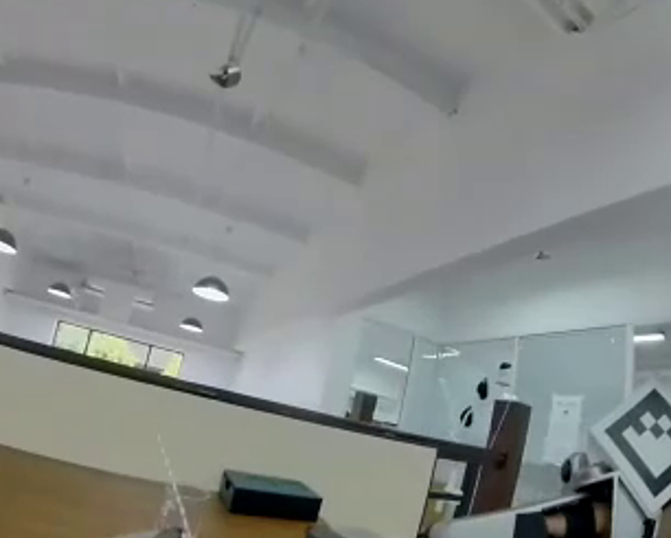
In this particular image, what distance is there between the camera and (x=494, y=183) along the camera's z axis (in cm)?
215.5

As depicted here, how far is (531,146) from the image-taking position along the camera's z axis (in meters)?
1.94

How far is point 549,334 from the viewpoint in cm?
355.0

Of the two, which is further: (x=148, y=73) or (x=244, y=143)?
(x=244, y=143)

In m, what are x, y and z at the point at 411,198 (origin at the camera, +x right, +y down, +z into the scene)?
(0.658, -0.618, 3.038)

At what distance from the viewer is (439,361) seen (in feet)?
15.80

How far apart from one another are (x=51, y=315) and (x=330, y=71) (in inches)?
191.86

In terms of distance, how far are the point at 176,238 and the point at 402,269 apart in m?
3.70

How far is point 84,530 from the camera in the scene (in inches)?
12.02

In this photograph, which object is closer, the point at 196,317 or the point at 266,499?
the point at 266,499

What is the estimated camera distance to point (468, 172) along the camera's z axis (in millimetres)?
2425

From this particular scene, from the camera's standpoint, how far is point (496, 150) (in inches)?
87.32

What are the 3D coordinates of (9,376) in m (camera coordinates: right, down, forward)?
(-0.796, 0.211, 0.544)

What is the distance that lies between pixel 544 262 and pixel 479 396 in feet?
5.88

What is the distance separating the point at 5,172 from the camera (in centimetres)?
332.6

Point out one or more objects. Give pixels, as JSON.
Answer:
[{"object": "white ceiling", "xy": [220, 31]}]

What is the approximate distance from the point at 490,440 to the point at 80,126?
472.6 cm

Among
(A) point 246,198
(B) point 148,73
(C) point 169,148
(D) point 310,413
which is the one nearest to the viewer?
(D) point 310,413
